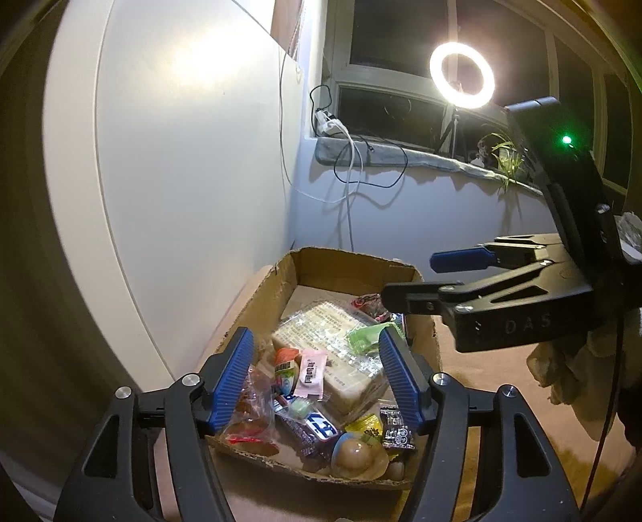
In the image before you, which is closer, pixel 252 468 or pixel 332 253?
pixel 252 468

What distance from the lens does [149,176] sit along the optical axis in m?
0.138

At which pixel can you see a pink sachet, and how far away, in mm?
(311, 373), 182 mm

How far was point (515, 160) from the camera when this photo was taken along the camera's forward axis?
1.726 feet

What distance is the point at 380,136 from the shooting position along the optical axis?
4.154ft

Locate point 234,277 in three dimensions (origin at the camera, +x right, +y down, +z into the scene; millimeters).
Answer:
(-117, 16, 340)

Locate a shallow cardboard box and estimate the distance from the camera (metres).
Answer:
(289, 276), 0.316 metres

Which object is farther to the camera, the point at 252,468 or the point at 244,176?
the point at 244,176

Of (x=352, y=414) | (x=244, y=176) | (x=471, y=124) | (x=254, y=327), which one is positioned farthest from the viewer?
(x=471, y=124)

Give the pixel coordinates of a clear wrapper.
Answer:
[353,456]

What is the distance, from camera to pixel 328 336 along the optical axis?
22.0 centimetres

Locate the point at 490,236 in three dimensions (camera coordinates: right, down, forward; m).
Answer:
(0.593, -0.100, 0.679)

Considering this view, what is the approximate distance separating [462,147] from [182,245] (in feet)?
4.985

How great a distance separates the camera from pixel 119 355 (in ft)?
0.369

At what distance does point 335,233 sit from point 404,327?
533 millimetres

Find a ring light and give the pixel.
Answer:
(461, 75)

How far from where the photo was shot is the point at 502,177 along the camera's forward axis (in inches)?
22.35

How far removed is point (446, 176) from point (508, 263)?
0.601 metres

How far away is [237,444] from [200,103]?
0.275 m

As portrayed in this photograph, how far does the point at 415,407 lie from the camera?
0.068 m

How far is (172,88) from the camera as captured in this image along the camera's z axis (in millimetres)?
129

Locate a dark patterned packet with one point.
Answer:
(397, 432)
